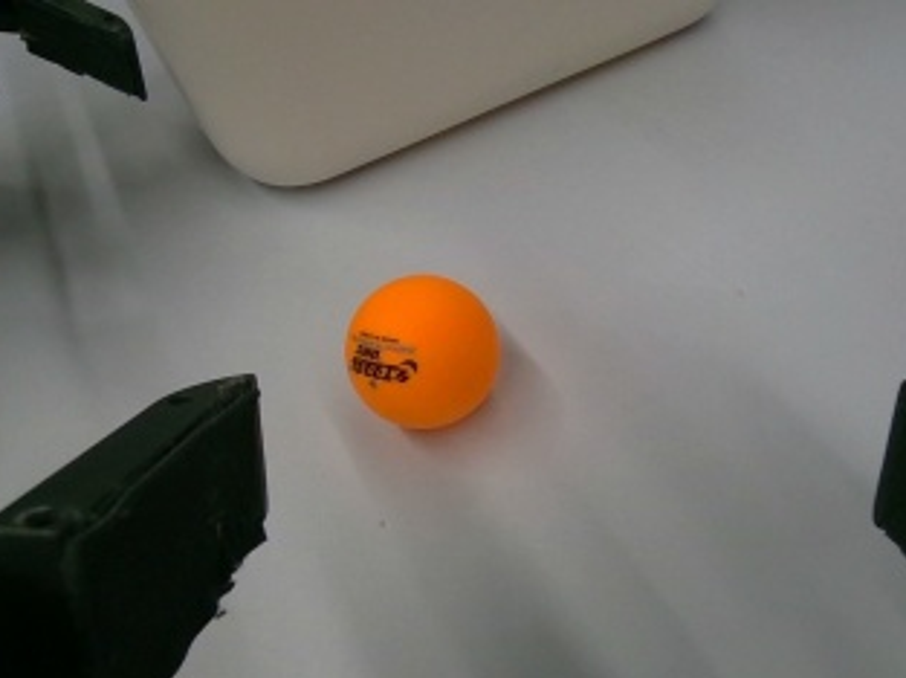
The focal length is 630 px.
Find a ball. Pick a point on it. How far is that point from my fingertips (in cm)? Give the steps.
Where the fingertips would meet: pixel (555, 384), depth ≈ 11.2 cm
Ball: pixel (421, 352), depth ≈ 14.8 cm
Ahead = object depth - fingertip depth = 14.8 - 11.2 = 3.6 cm
Right of the fingertips ≈ -2.9 cm
Down from the fingertips ≈ -0.5 cm
Distance = √(ahead² + right² + down²) = √(3.6² + (-2.9)² + (-0.5)²) = 4.6 cm
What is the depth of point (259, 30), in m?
0.193
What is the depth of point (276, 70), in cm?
20.4
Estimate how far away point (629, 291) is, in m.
0.200
